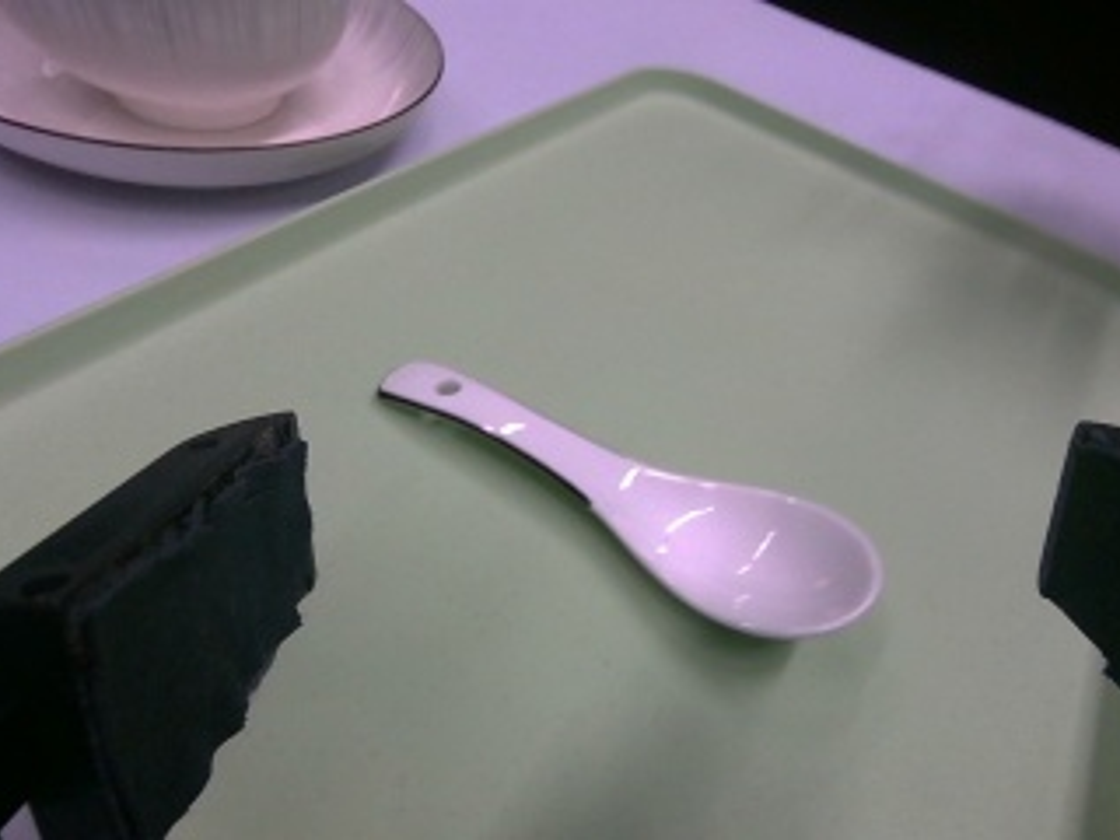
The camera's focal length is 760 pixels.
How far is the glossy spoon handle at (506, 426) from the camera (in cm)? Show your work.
Real size ≈ 6.9 cm
Endpoints: (395, 370), (617, 483)
Size in the image = √((617 − 395)² + (483 − 370)²) = 249 px
Depth = focal length × real size / size in the image = 760 × 6.9 / 249 = 21.1 cm
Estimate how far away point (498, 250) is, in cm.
26.6
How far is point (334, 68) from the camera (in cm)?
31.8
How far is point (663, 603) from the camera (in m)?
0.181
